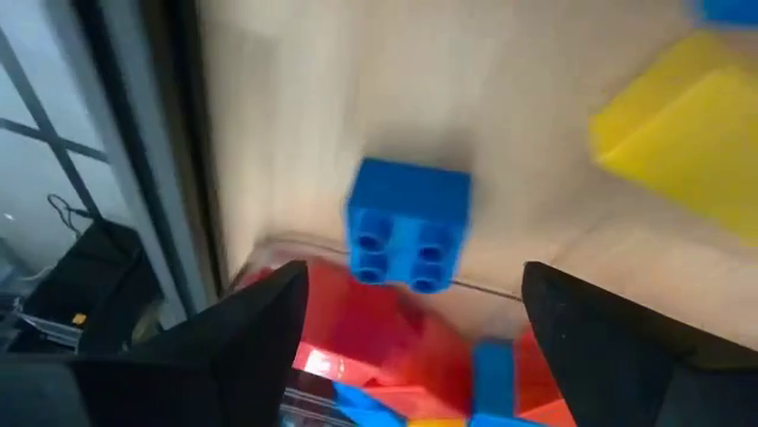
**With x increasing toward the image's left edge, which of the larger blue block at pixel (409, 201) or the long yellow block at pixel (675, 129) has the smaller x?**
The long yellow block

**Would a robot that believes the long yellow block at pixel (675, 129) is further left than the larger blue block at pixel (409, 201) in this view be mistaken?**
Yes

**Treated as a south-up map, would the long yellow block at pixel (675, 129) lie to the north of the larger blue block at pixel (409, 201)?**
No

